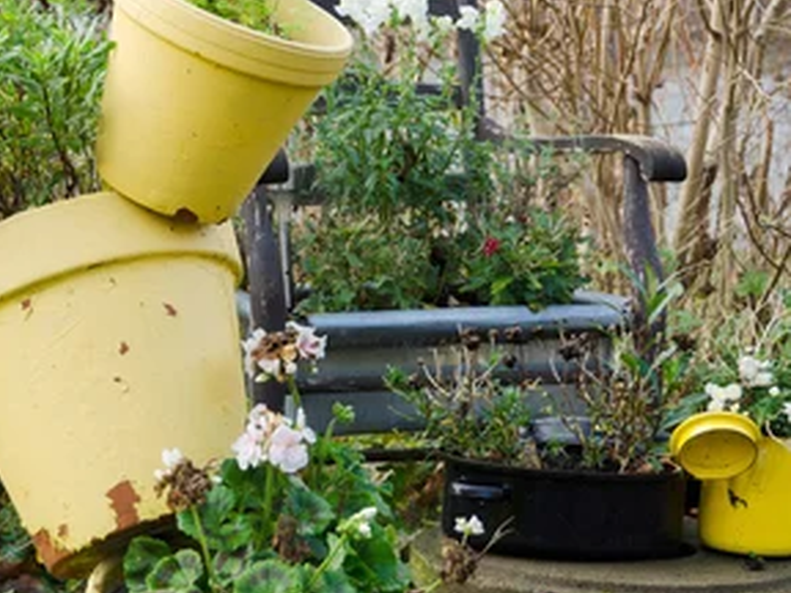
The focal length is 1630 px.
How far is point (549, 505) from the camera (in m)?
2.527
